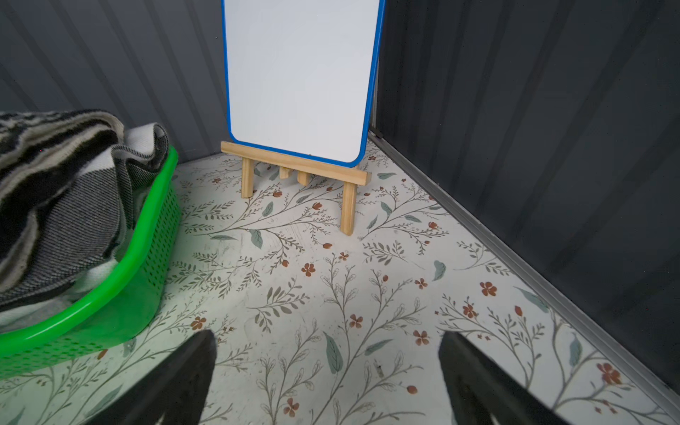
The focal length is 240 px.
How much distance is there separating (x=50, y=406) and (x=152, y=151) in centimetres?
24.7

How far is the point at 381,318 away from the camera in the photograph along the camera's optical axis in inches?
10.12

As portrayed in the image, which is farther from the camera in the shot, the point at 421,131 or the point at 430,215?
the point at 421,131

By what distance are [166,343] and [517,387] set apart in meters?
0.306

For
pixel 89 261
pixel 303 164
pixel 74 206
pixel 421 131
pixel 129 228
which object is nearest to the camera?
pixel 89 261

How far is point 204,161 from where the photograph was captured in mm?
510

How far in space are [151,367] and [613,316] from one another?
461 millimetres

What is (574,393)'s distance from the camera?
20.1 cm

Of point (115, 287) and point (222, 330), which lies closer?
point (115, 287)

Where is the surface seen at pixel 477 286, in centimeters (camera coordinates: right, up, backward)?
(17.1, -8.5, -27.7)

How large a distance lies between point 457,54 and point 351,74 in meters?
0.193

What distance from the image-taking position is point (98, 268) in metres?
0.189

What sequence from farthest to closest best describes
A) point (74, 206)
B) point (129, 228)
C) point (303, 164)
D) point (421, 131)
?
point (421, 131) → point (303, 164) → point (129, 228) → point (74, 206)

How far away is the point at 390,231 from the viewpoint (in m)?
0.345

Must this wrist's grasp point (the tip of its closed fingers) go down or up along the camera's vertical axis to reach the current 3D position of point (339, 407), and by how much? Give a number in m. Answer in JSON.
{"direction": "down", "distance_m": 0.109}

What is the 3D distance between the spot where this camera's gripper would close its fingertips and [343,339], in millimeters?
167

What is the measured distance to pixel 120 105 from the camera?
0.407 metres

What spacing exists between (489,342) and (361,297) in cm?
13.1

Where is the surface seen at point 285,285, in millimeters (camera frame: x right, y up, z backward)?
(-55, -88, -293)

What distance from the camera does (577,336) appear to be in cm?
23.2

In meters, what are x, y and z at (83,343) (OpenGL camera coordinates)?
(-0.222, -0.113, -0.213)

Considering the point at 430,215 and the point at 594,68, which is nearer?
the point at 594,68

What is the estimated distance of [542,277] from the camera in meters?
0.277

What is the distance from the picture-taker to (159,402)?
0.215 feet

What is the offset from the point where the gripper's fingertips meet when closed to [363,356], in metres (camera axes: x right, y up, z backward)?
(0.032, -0.083, -0.137)

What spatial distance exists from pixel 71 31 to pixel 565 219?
0.678 meters

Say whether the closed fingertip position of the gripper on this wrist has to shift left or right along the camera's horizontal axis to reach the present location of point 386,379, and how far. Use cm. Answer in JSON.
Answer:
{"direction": "right", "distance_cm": 5.0}
